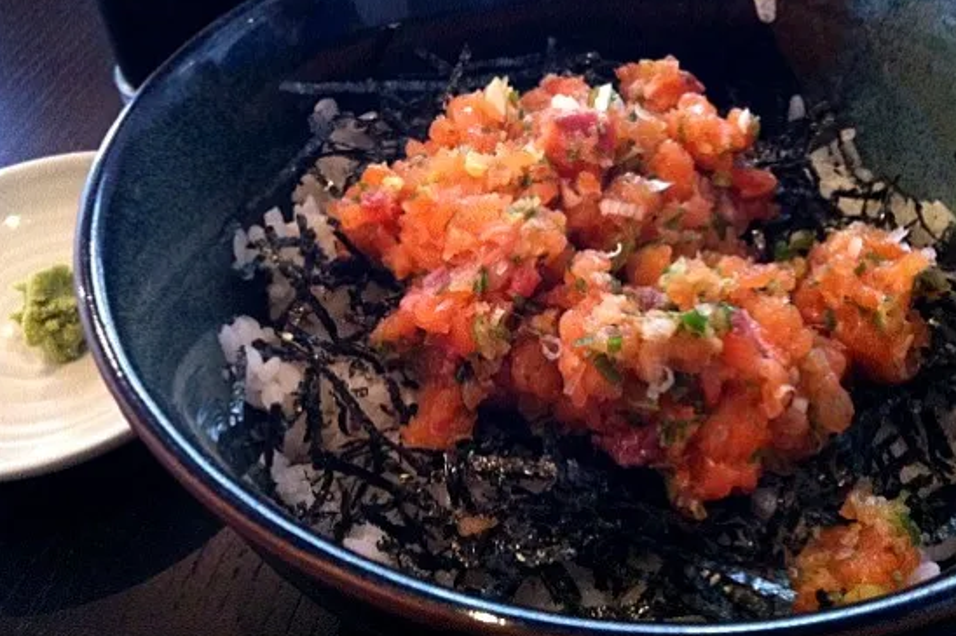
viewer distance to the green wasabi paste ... 34.9 cm.
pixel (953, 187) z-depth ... 32.6 cm.
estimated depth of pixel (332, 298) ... 32.9 cm.
